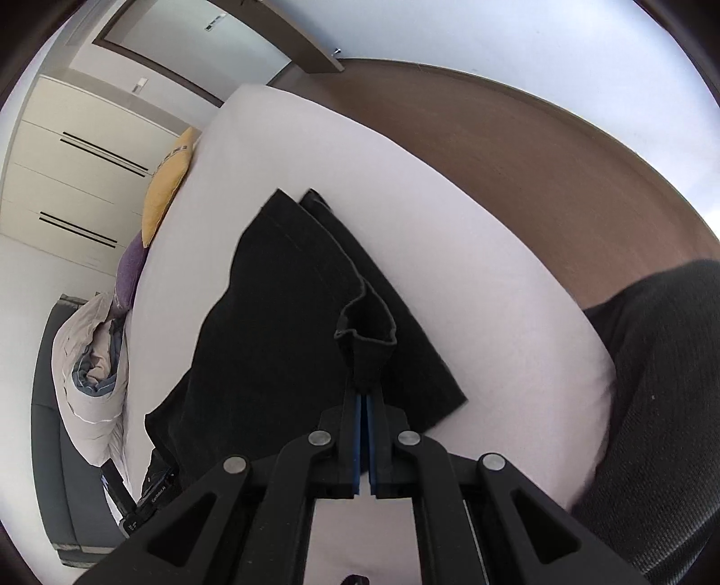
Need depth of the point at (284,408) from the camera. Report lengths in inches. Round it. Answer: Roughly 7 inches from the viewpoint.
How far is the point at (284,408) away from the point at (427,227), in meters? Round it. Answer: approx 0.16 meters
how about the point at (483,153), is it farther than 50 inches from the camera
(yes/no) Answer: No.
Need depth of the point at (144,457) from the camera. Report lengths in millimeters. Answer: That's 470 millimeters.
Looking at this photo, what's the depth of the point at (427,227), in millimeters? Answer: Roughly 178 millimeters.
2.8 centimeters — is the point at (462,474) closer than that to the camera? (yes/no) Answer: No.
